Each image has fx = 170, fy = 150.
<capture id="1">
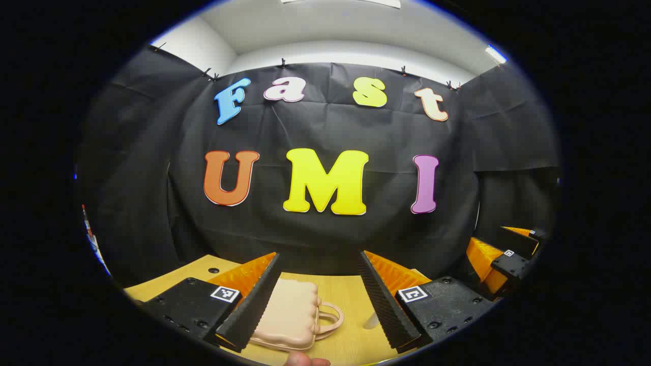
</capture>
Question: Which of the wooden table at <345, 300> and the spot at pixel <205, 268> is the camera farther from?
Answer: spot at pixel <205, 268>

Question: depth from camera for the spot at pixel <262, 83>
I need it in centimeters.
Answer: 63.6

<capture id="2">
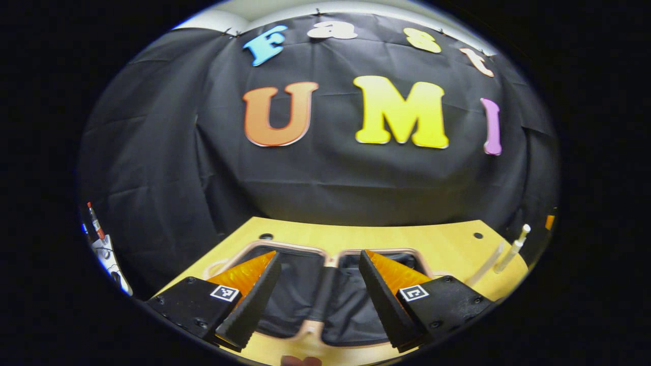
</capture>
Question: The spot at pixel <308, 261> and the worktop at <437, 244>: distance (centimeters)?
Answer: 42.5

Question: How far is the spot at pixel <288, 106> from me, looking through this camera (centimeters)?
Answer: 49.7

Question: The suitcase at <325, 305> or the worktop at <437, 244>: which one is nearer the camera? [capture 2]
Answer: suitcase

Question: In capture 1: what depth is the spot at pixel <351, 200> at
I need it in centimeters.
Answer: 59.1

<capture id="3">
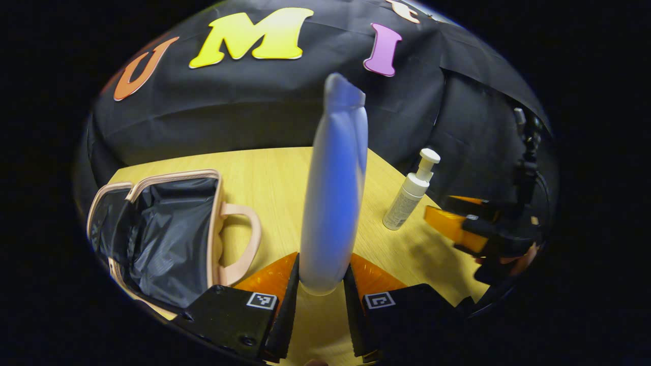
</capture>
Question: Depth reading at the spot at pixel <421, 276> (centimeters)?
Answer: 20.4

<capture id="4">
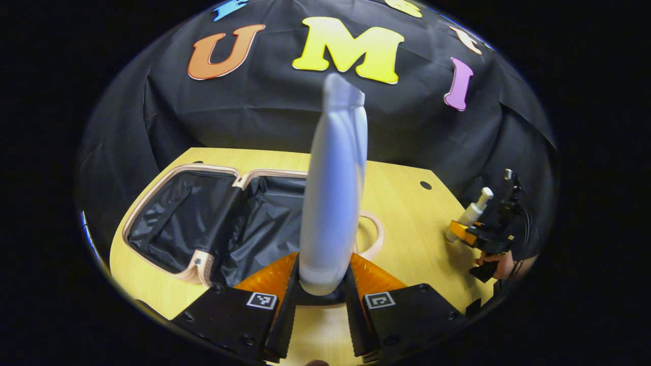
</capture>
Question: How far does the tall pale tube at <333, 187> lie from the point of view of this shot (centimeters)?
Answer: 8.0

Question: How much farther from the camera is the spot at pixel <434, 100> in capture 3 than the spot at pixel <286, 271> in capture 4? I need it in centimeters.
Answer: 40.7

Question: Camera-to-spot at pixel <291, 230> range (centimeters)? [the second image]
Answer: 54.5

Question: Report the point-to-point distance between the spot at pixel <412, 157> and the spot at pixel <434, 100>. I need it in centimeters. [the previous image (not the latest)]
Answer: 36.4

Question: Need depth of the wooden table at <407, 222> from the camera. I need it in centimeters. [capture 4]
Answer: 35.9

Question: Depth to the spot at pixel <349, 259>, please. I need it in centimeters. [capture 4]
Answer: 10.2

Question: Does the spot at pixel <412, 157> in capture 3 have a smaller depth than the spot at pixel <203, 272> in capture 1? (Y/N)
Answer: N.

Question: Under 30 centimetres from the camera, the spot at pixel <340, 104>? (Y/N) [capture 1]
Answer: N.

